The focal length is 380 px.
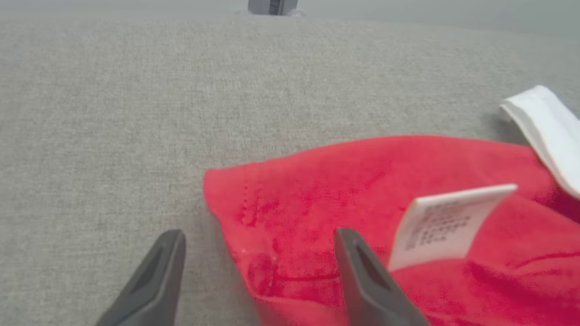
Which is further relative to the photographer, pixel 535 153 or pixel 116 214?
pixel 535 153

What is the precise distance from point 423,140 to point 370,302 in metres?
0.08

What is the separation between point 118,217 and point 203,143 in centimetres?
4.7

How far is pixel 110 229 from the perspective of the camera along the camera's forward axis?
0.12 metres

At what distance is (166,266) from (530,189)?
131 mm

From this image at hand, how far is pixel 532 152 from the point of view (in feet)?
0.52

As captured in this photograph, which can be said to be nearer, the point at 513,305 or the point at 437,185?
the point at 513,305

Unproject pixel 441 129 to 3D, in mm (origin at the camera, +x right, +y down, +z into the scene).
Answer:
(73, -16, 189)

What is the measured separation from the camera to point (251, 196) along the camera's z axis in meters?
0.12

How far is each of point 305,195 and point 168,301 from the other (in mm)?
57

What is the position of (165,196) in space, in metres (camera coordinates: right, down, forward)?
(-0.045, 0.012, 0.134)

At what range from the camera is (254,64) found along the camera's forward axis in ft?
0.70

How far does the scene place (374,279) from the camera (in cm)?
8.6

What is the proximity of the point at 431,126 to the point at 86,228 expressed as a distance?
0.16m

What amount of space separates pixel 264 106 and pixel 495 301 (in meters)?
0.12

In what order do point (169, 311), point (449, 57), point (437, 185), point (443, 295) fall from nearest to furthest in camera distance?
point (169, 311) → point (443, 295) → point (437, 185) → point (449, 57)

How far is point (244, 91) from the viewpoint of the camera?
0.624ft

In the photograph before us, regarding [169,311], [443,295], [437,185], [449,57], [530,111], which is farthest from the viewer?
[449,57]

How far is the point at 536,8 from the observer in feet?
2.04

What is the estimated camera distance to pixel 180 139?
15.6 cm

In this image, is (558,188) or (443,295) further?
(558,188)

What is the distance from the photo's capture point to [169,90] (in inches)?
7.18

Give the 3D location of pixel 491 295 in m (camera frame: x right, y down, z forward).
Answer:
(0.059, 0.039, 0.111)
